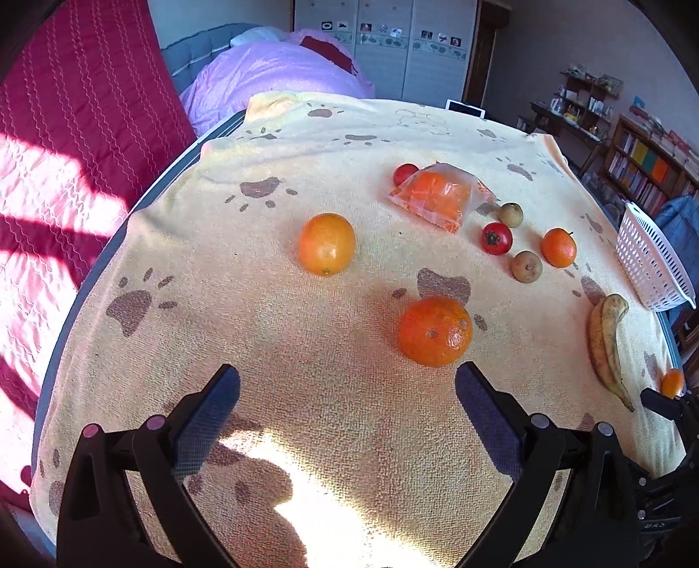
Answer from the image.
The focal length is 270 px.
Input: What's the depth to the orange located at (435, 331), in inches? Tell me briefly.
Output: Along the camera's viewing axis, the orange located at (435, 331) is 5.1 in out.
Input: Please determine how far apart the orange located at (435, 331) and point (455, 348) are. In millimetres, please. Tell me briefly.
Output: Between the orange located at (435, 331) and point (455, 348), the distance is 14 mm.
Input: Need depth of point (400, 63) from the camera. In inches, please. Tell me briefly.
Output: Point (400, 63) has a depth from the camera of 100.9 in.
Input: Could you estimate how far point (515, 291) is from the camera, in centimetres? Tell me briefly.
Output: Point (515, 291) appears at a camera distance of 18.8 cm.
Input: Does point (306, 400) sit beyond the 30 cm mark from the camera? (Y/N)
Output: N.
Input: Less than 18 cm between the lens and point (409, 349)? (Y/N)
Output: Y.
